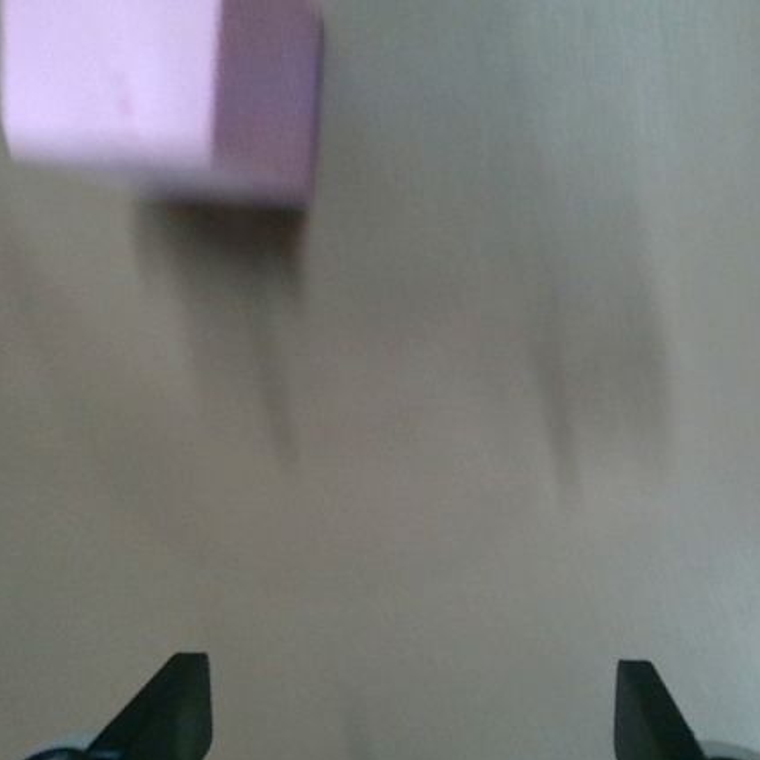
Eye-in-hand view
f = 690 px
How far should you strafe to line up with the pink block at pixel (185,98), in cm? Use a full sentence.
The horizontal offset in the image from the tool tip to the pink block at pixel (185,98) is 5.9 cm to the left.

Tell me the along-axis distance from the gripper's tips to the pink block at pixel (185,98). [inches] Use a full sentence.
The forward distance from the fingertips along the approach axis to the pink block at pixel (185,98) is 0.9 in.

